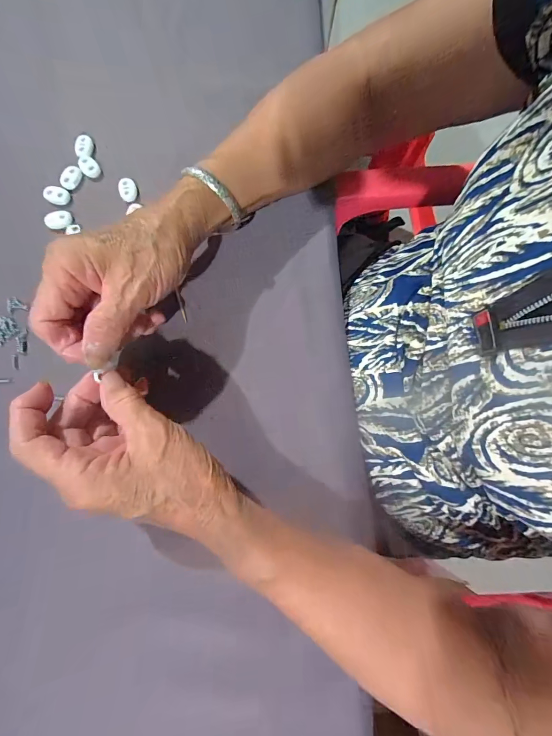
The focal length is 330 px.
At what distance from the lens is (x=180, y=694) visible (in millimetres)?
1071

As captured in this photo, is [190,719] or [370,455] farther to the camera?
[190,719]

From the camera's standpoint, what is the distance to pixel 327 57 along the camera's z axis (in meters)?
0.261

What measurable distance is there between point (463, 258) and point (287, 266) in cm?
14.0

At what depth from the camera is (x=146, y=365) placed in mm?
273

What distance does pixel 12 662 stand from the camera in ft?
3.728

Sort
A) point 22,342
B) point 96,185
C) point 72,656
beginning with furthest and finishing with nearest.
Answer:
point 72,656
point 96,185
point 22,342

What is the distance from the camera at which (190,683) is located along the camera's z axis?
110.7 cm

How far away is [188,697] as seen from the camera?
41.77 inches

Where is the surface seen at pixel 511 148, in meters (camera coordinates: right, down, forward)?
(0.141, -0.132, 0.200)

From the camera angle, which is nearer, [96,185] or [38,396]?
[38,396]

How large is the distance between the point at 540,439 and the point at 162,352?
10.12 inches

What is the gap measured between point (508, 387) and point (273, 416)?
0.538ft

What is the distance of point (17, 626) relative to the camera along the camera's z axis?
1.225 meters

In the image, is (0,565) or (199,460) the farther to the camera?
(0,565)

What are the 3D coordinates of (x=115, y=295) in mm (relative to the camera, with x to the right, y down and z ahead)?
(-97, -44, 201)

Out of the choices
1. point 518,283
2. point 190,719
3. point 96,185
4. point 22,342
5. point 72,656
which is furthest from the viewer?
point 72,656

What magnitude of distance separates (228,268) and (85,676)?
5.003 feet

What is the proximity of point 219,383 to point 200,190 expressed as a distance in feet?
0.471

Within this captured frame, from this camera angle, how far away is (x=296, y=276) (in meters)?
0.302

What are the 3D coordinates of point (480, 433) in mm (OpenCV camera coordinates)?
(122, 39, 199)

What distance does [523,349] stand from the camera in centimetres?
17.8

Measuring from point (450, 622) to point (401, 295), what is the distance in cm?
22.8
